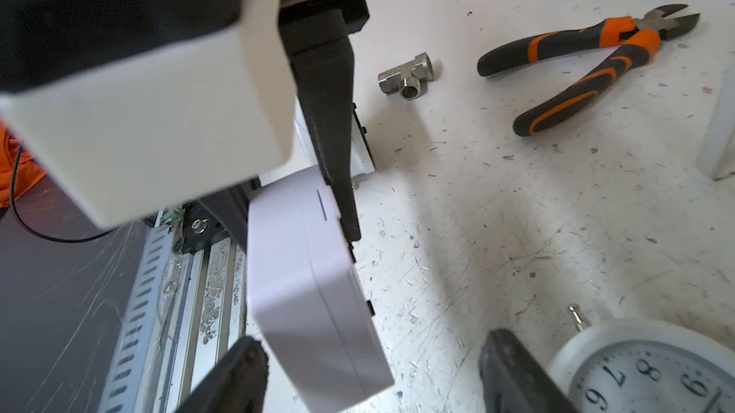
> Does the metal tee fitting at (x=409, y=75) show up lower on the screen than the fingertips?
no
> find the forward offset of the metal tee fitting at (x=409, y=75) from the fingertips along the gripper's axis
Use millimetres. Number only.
261
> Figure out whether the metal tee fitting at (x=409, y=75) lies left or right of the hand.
right
